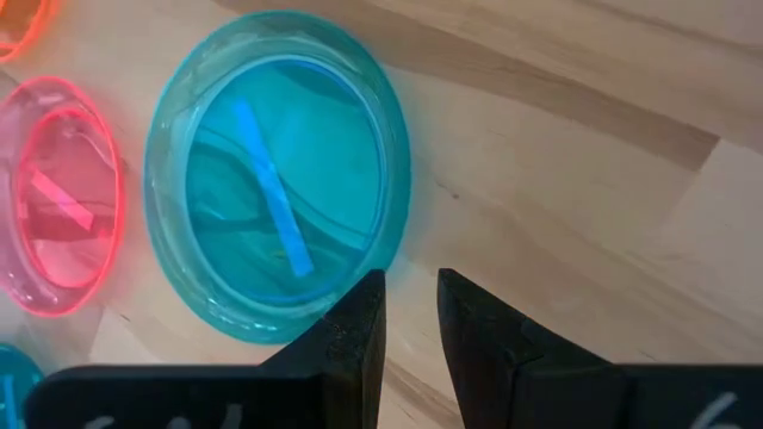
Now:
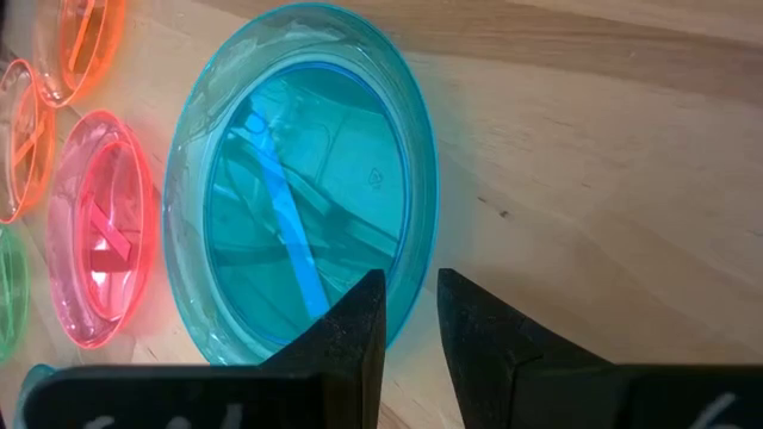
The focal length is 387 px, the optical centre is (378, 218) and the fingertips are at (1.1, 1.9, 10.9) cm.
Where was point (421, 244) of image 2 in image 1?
[396, 218]
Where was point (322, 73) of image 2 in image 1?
[308, 70]
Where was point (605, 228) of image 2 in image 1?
[524, 210]
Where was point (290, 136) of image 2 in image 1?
[274, 122]
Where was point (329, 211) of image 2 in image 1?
[311, 187]
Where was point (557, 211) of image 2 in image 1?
[492, 197]
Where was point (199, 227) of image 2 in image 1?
[182, 201]
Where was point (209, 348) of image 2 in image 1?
[210, 310]
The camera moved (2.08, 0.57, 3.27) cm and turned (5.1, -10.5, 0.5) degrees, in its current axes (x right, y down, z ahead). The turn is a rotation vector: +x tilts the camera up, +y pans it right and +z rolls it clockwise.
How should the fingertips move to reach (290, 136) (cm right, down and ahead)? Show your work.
Same point in image 1: (274, 122)
Lens distortion: small
With the camera's turn undone = (274, 122) rotated by (-5.1, 10.5, -0.5) degrees = (348, 161)
Disparity in x = 348 - 290 = 58 px
Pixels from centre = 348 - 378 = -30 px
Depth = (focal length * move right - pixels from centre * move ahead) / disparity = (387 * 2.08 - (-30) * 3.27) / 58 = (804.96 - (-98.1)) / 58 = 903.06 / 58 = 15.6 cm
Right of the camera = (x - centre x) * depth / focal length = (290 - 378) * 15.6 / 387 = -3.5 cm
Down from the camera = (y - centre y) * depth / focal length = (136 - 218) * 15.6 / 387 = -3.3 cm
Offset = (right, down, depth) - fingertips = (-3.5, -3.3, 15.6) - (1.1, 1.9, 10.9) = (-4.6, -5.2, 4.7) cm
Would the fingertips close on that exact spot? no
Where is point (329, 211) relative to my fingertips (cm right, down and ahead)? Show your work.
Same point in image 1: (311, 187)
Lens distortion: small
With the camera's turn undone = (311, 187) rotated by (-5.1, 10.5, -0.5) degrees = (383, 222)
Disparity in x = 383 - 329 = 54 px
Pixels from centre = 383 - 378 = 5 px
Depth = (focal length * move right - pixels from centre * move ahead) / disparity = (387 * 2.08 - 5 * 3.27) / 54 = (804.96 - 16.35) / 54 = 788.61 / 54 = 14.6 cm
Right of the camera = (x - centre x) * depth / focal length = (329 - 378) * 14.6 / 387 = -1.8 cm
Down from the camera = (y - centre y) * depth / focal length = (211 - 218) * 14.6 / 387 = -0.3 cm
Offset = (right, down, depth) - fingertips = (-1.8, -0.3, 14.6) - (1.1, 1.9, 10.9) = (-2.9, -2.2, 3.7) cm
Would the fingertips close on that exact spot? no
